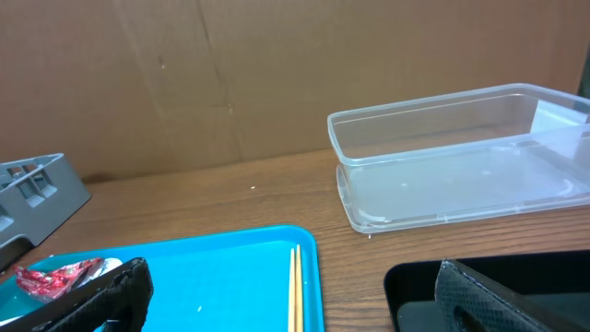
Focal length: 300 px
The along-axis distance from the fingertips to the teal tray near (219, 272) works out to 19.8 cm.
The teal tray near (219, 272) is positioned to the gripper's left.
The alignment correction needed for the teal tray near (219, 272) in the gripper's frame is 8.8 cm to the left and 19.4 cm down.
